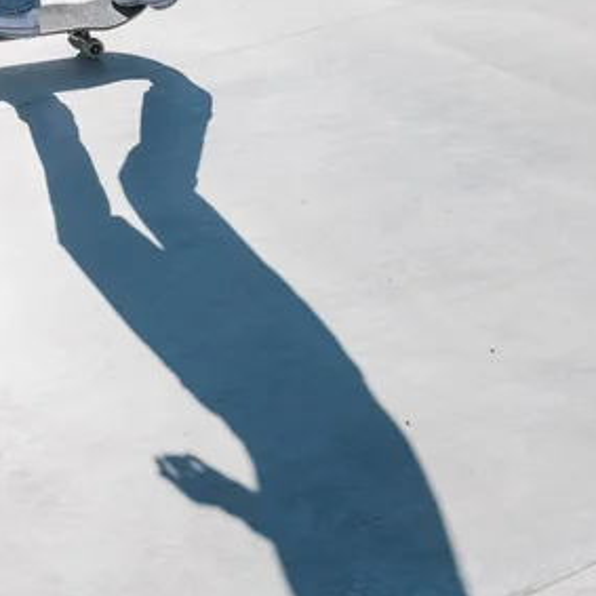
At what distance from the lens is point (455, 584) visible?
14.6ft

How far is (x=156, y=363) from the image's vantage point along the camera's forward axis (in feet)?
17.3

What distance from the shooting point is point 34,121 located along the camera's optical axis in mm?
6602

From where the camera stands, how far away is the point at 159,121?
6597 millimetres

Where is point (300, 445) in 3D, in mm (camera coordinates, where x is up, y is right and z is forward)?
(-352, 5, 4948)

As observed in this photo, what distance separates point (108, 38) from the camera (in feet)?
23.9

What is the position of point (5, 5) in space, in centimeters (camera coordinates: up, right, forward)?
(97, -97, 685)

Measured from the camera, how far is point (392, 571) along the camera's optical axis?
14.8 feet

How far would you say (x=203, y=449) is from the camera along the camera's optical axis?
4919mm

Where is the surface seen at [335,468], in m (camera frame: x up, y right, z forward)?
(-0.40, 0.09, 4.86)

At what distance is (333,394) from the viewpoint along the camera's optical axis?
203 inches

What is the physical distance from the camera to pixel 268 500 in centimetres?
474
